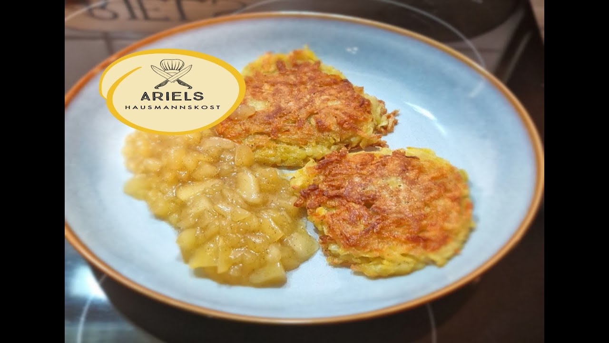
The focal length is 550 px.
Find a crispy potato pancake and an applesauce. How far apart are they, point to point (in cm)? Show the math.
Crispy potato pancake: pixel (386, 208), depth: about 29.1 cm
Applesauce: pixel (220, 206), depth: about 29.4 cm
Gap in the image plane: about 8.9 cm
Depth gap = 29.4 - 29.1 = 0.3 cm
Straight-line distance = sqrt(gap in the image plane^2 + depth gap^2) = sqrt(8.9^2 + 0.3^2) = 8.9 cm
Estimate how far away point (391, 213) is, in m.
0.29
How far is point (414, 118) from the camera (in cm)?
34.9
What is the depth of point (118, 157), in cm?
33.4
